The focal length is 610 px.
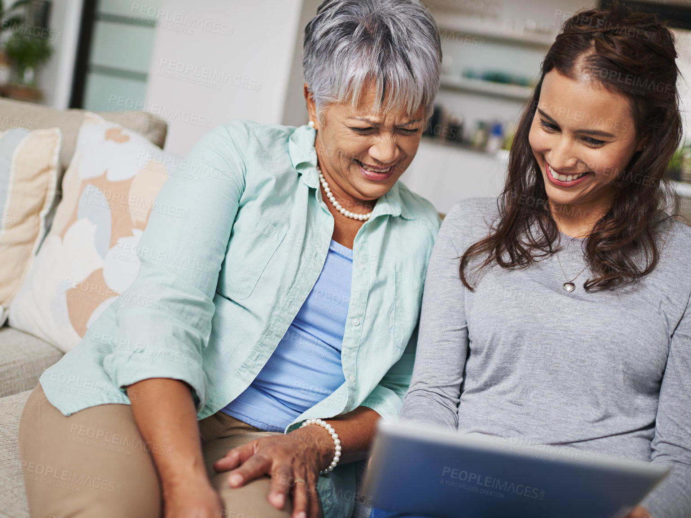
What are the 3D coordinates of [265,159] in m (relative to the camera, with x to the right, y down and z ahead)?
(-0.16, -0.19, 1.19)

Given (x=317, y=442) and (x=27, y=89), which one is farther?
(x=27, y=89)

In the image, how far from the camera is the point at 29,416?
102 cm

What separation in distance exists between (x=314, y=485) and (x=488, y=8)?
510 centimetres

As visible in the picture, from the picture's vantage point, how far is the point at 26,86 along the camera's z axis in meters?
4.90

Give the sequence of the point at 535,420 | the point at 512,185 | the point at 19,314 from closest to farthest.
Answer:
the point at 535,420
the point at 512,185
the point at 19,314

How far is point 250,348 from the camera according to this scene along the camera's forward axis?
3.67 feet

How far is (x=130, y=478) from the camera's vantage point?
2.84 feet

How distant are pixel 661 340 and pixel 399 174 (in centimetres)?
58

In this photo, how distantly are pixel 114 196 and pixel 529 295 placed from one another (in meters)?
0.98

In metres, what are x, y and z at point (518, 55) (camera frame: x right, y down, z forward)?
(1.52, -1.79, 5.36)

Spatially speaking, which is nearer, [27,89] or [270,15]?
[270,15]

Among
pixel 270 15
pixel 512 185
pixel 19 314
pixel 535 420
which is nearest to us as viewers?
pixel 535 420

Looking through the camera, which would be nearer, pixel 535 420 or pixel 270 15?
pixel 535 420

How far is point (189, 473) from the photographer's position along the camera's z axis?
88 centimetres

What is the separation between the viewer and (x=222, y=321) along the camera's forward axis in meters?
1.13

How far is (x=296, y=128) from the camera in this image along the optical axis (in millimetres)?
1344

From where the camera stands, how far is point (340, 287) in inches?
47.2

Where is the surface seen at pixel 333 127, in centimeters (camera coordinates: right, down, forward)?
(-2, -26, 121)

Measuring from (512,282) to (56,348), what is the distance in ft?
3.55

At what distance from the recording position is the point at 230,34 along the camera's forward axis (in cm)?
395

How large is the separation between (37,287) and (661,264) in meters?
1.36

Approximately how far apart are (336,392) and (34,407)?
531mm
